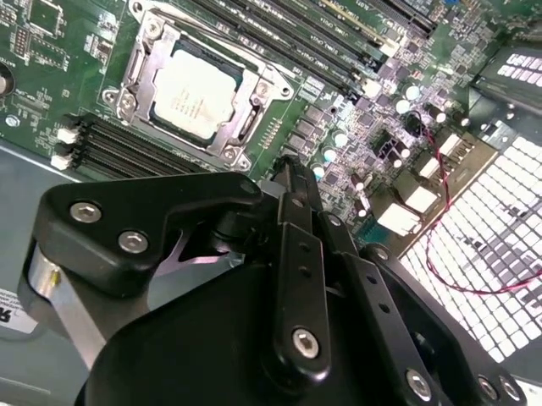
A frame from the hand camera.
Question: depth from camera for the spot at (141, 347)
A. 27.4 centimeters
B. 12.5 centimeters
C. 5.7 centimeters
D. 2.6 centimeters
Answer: C

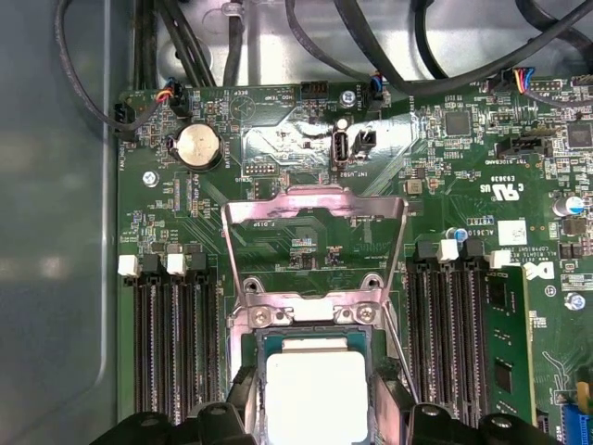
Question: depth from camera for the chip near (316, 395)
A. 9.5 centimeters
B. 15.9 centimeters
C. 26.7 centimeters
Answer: B

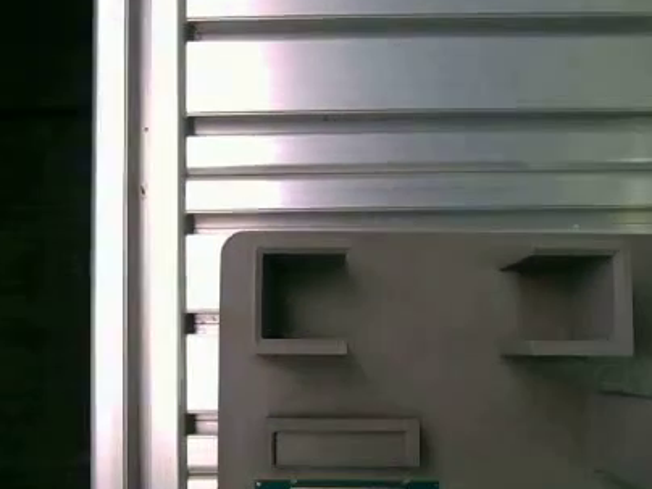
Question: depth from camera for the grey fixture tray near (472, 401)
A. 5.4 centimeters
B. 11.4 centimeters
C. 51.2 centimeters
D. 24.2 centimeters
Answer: D

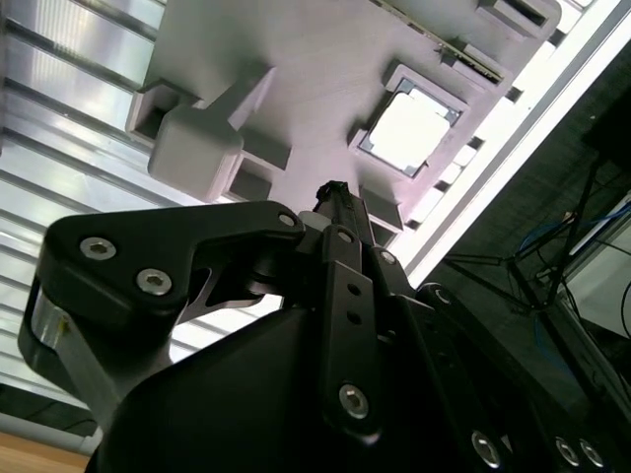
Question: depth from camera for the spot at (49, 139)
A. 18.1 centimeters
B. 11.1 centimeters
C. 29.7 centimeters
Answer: C

